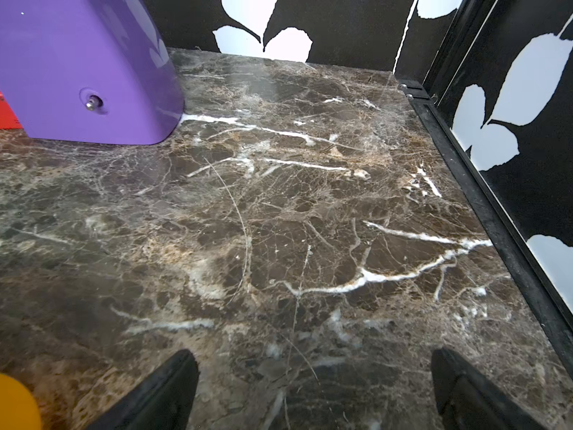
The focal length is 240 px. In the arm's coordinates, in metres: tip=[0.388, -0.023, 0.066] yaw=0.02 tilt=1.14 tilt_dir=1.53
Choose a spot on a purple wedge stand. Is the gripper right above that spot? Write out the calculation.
Purple wedge stand: at (76, 60)
Where the gripper would land: (300, 379)
Gap right in the picture ≈ -0.172 m
Gap up in the picture ≈ 0.165 m
Picture right, in the arm's axes = (cos(yaw), sin(yaw)) = (cos(0.02), sin(0.02)) = (1.000, 0.020)
Picture up, in the arm's axes = (-sin(yaw), cos(yaw)) = (-0.020, 1.000)
Move = gap right × picture right + gap up × picture up = -0.172 × (1.000, 0.020) + 0.165 × (-0.020, 1.000) = (-0.175, 0.162) m
Target = tip + move = (0.388, -0.023) + (-0.175, 0.162) = (0.213, 0.139) m
Length of the move = √((-0.175)² + 0.162²) = 0.238 m
Lined up (within 0.02 m)? 0.238 ≥ 0.02, so no
